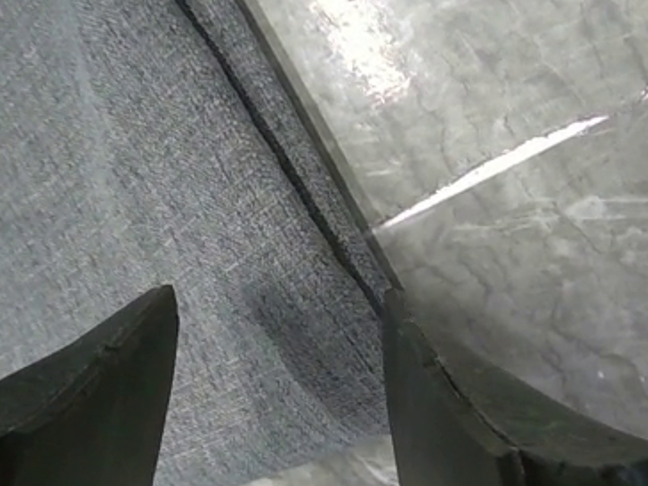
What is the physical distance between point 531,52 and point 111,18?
0.106 meters

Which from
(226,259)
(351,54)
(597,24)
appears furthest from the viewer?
(226,259)

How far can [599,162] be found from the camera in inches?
5.66

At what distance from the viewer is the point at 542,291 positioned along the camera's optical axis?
15.7 cm

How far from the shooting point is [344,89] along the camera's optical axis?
0.163 m

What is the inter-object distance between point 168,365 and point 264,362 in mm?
46

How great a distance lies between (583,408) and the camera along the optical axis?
0.161 m

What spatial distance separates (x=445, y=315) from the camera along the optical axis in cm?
16.9

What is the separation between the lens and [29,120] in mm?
209

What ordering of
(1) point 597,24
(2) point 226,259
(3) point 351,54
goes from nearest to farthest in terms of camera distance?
1. (1) point 597,24
2. (3) point 351,54
3. (2) point 226,259

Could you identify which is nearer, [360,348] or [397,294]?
[397,294]

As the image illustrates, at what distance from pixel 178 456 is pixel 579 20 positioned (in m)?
0.157

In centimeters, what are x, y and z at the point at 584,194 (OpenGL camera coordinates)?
(5.4, 1.0, -14.7)

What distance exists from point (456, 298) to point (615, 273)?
3.5cm

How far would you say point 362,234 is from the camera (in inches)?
6.76

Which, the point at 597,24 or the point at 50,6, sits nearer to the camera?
the point at 597,24

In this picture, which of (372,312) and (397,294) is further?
(372,312)

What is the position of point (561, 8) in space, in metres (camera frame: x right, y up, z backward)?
(0.047, 0.047, -0.138)

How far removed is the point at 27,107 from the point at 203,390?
10.0 cm

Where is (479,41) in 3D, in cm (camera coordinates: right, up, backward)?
(3.3, 4.2, -14.7)

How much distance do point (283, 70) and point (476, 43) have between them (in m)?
0.047

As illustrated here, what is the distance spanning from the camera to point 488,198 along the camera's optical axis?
156 millimetres

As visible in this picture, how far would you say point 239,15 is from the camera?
0.548ft
